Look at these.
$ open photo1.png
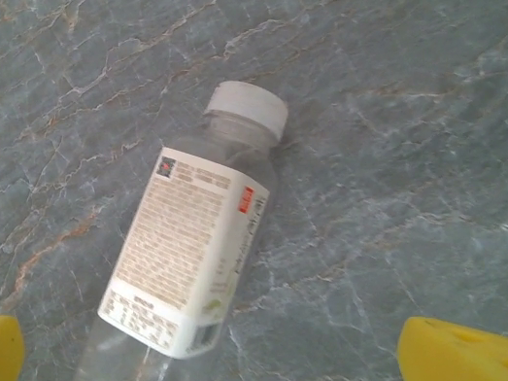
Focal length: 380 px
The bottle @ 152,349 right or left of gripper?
left
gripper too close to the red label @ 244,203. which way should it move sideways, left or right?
left
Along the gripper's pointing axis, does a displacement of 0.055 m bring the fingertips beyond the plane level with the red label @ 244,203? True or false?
false
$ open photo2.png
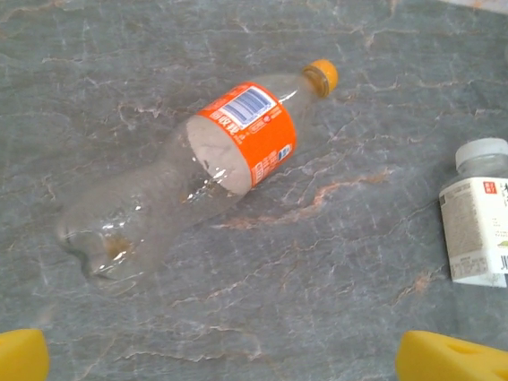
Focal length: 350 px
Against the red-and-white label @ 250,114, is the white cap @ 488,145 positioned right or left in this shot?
right
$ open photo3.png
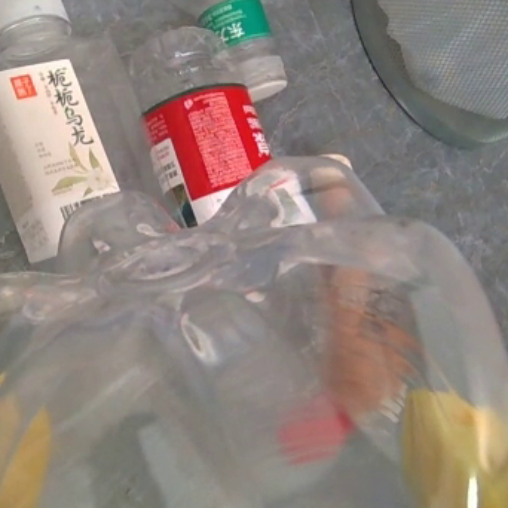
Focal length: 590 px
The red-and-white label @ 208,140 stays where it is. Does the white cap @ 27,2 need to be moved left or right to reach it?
right
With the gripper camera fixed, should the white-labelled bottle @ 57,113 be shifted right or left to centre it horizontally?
right
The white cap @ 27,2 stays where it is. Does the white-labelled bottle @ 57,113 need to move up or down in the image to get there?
up
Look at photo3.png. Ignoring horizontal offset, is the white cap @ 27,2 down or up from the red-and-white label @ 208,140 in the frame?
up
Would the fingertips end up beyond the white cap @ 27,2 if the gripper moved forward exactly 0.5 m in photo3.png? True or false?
true
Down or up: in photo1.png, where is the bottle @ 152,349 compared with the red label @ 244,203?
down
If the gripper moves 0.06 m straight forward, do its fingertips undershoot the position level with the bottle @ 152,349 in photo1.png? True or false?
false
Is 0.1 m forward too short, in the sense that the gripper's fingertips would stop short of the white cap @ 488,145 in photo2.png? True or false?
true
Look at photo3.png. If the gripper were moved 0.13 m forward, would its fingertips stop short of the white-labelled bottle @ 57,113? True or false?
true
